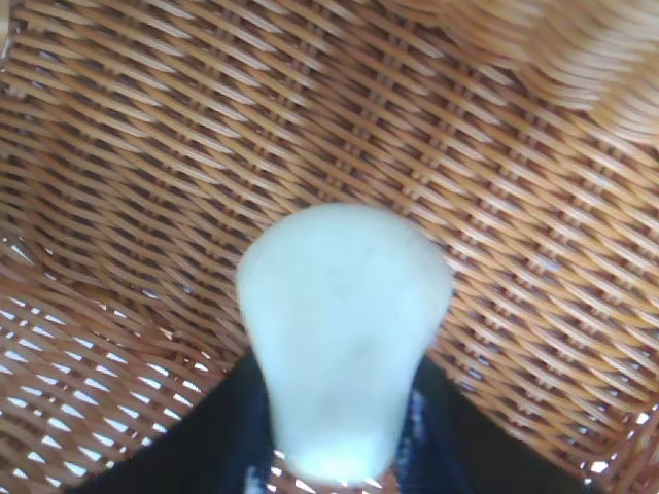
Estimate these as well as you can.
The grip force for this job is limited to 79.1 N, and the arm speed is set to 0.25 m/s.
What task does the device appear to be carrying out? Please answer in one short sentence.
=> It appears to be handling a pale, smooth object over a woven basket.
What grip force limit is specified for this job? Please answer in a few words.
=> 79.1 N
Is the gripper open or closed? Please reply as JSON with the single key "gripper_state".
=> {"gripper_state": "closed"}
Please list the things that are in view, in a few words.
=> Woven wicker basket, pale rounded object, dark gripper fingers
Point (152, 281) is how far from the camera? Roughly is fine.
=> 17 cm
